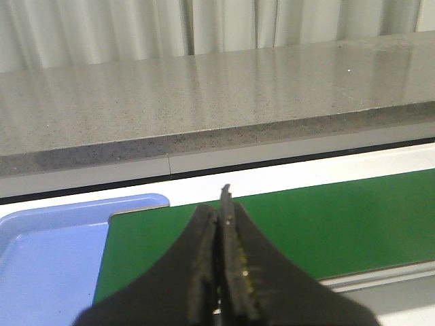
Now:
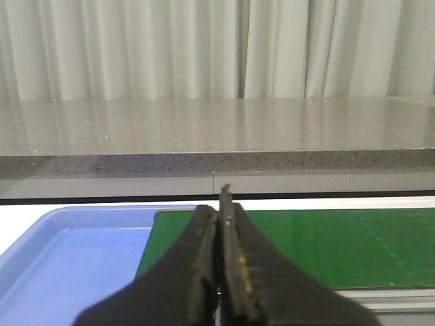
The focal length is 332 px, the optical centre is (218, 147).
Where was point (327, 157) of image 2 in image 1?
[278, 128]
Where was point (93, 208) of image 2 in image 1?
[44, 210]
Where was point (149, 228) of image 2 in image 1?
[107, 223]
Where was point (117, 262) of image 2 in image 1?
[77, 267]
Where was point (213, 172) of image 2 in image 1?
[166, 155]
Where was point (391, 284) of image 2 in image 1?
[334, 272]
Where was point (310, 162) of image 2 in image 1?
[263, 134]
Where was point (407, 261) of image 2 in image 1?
[349, 244]
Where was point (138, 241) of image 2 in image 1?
[97, 239]
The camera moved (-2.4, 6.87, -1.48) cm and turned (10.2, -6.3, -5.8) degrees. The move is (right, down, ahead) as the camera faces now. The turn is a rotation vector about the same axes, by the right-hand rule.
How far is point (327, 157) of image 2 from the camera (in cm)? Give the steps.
Match in image 1: (278, 128)
Lens distortion: small
Corrected for the turn = (278, 128) rotated by (-10.2, 6.3, 5.8) degrees = (316, 196)
Shift in y = 196 − 157 = 39 px
Pixels from centre = 196 − 147 = 49 px
Depth = (focal length × move down − pixels from centre × move ahead) ÷ shift = (332 × 6.87 − 49 × (-1.48)) ÷ 39 = (2280.84 − (-72.52)) ÷ 39 = 2353.36 ÷ 39 = 60.3 cm
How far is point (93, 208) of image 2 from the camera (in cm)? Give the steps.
Match in image 1: (44, 210)
Lens distortion: small
Corrected for the turn = (44, 210) rotated by (-10.2, 6.3, 5.8) degrees = (73, 253)
Shift in y = 253 − 208 = 45 px
Pixels from centre = 253 − 147 = 106 px
Depth = (focal length × move down − pixels from centre × move ahead) ÷ shift = (332 × 6.87 − 106 × (-1.48)) ÷ 45 = (2280.84 − (-156.88)) ÷ 45 = 2437.72 ÷ 45 = 54.2 cm
